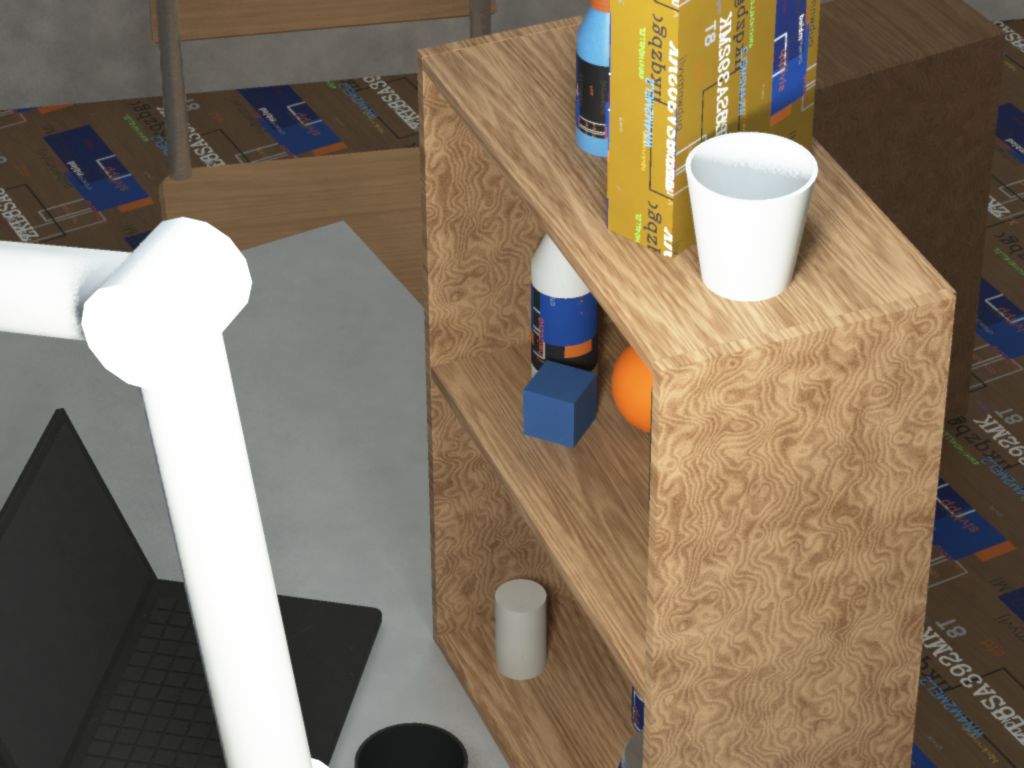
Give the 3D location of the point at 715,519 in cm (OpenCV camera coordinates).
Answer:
(13.9, 9.3, 211.5)

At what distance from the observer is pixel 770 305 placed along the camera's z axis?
207.9cm

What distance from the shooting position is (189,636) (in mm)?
2690

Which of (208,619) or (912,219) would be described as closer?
(208,619)

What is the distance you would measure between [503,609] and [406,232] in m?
1.207

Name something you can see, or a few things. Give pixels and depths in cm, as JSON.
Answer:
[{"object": "cup", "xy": [749, 211], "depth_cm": 202.6}, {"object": "cylinder", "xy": [520, 629], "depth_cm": 261.1}]

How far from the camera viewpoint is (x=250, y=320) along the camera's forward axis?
309.6 cm

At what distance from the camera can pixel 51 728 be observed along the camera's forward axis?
2.547m

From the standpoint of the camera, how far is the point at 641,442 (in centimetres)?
243.5

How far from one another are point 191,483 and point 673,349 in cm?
32.9

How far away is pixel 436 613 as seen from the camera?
267.6 cm

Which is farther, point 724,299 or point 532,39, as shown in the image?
point 532,39

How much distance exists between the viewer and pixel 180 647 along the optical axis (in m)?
2.680

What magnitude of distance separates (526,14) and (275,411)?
6.740 feet

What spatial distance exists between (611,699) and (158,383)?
77.0 centimetres

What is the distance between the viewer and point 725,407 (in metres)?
2.060

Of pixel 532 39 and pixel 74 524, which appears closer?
pixel 532 39

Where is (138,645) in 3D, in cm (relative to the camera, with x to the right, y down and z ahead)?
(-32.4, 22.7, 268.1)
